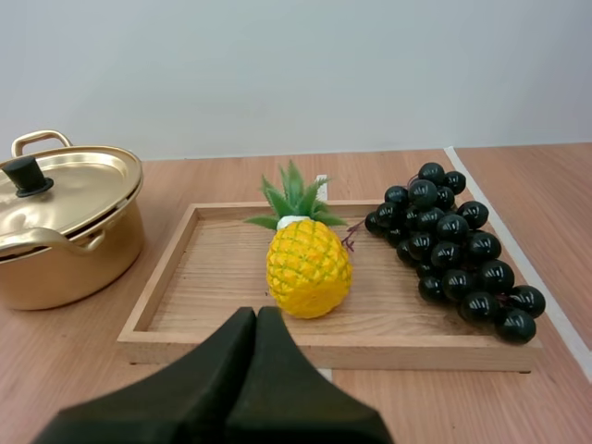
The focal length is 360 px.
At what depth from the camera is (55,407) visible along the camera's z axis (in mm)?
223

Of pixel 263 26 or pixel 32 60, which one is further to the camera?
pixel 32 60

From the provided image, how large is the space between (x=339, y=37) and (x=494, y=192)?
0.778 feet

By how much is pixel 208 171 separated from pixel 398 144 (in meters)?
0.248

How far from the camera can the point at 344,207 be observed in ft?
1.110

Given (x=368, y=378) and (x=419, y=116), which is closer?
(x=368, y=378)

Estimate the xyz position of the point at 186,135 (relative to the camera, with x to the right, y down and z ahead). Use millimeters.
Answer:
(-148, -119, 473)

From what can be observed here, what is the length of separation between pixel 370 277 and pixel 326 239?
0.224ft

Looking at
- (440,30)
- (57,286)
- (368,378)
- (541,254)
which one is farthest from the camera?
(440,30)

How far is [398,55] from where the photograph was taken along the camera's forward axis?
400 millimetres

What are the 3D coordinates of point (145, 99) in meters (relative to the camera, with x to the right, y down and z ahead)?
(-0.191, -0.158, 0.445)

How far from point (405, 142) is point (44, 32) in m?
0.444

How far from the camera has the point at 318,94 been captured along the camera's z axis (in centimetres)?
43.2

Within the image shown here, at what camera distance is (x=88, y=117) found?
18.26 inches

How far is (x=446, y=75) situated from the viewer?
1.347ft

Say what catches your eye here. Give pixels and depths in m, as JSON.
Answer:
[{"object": "grapes", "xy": [453, 244], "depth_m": 0.239}, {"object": "pineapple", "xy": [307, 266], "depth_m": 0.220}]

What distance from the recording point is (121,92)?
17.35 inches

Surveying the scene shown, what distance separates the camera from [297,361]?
8.0 cm
